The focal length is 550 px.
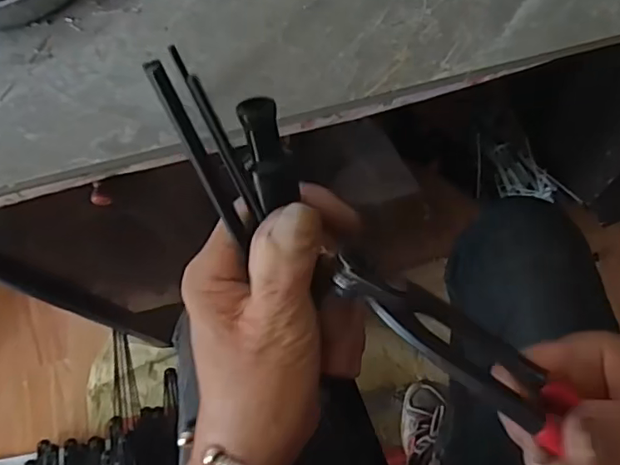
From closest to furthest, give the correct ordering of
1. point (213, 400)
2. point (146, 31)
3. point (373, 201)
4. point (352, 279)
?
point (352, 279) < point (213, 400) < point (146, 31) < point (373, 201)

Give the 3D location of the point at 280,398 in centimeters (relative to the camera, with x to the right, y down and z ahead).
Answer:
(-1.0, 6.4, 21.7)

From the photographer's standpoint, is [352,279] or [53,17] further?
[53,17]

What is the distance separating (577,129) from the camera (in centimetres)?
94.7

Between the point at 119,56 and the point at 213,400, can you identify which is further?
the point at 119,56

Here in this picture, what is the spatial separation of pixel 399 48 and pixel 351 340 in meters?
0.22

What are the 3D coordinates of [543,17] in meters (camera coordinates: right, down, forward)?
(0.167, -0.153, 0.368)

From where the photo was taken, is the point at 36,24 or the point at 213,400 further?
the point at 36,24

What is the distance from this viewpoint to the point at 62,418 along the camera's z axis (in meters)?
1.14

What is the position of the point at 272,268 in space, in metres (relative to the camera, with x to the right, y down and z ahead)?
(-0.012, 0.012, 0.195)

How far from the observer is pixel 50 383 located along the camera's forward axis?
1.17 meters

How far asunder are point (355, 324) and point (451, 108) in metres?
1.01

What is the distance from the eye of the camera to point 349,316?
24.2 centimetres

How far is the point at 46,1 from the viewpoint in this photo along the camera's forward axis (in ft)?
1.35

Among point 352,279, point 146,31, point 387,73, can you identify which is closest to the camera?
point 352,279

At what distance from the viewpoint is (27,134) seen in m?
0.38

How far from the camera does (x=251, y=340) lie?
0.21 m

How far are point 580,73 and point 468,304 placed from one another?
1.970ft

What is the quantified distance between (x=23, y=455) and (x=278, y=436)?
109.0cm

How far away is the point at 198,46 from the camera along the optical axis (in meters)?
0.39

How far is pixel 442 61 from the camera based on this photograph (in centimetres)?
36.4

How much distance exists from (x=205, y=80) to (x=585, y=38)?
0.865 ft

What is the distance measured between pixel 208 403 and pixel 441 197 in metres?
1.03
